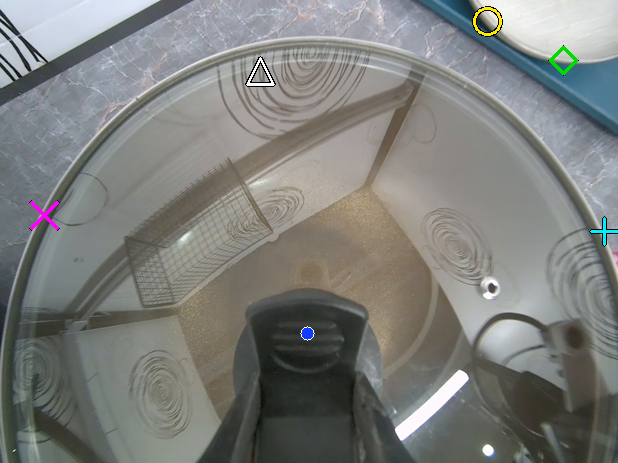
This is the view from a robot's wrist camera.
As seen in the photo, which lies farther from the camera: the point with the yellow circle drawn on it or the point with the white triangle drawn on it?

The point with the yellow circle drawn on it lies farther out.

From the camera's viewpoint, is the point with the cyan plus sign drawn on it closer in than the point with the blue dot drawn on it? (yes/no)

No

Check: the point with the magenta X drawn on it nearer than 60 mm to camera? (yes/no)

No

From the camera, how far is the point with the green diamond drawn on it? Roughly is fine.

The camera is 232 mm from the point with the green diamond drawn on it.

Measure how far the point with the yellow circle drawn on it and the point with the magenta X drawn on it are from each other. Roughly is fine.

The distance is about 354 mm.

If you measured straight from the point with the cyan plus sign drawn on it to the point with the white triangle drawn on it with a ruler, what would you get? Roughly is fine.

The distance is about 325 mm.

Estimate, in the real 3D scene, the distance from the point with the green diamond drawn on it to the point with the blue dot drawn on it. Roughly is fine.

That's roughly 321 mm.

